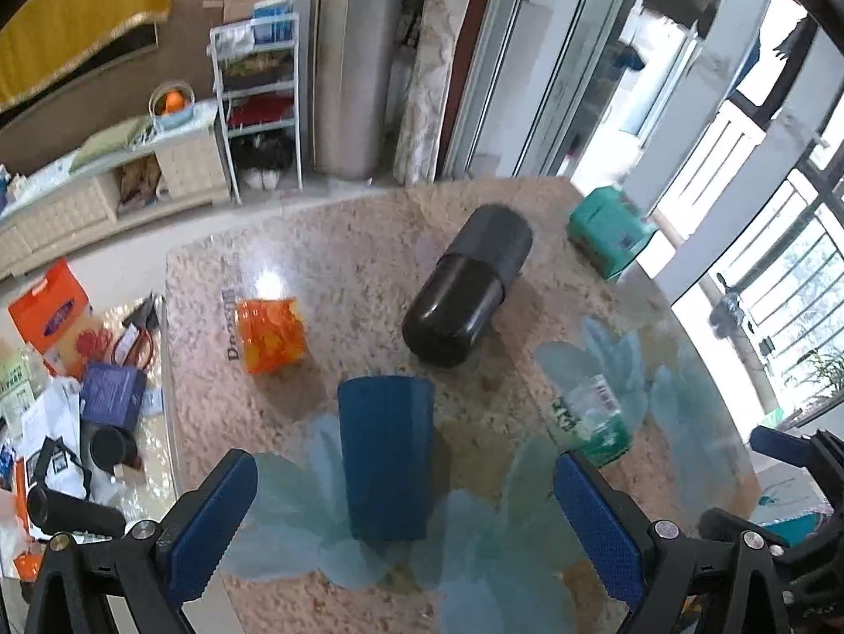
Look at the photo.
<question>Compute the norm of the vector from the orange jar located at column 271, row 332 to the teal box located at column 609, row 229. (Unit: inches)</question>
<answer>15.9</answer>
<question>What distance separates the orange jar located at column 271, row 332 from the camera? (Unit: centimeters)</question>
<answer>27.0</answer>
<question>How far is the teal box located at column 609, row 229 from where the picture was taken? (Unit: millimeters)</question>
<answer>386</answer>
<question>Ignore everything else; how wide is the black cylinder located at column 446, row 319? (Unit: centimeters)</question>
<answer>6.7</answer>
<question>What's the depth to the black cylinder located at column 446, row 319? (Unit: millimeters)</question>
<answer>293</answer>
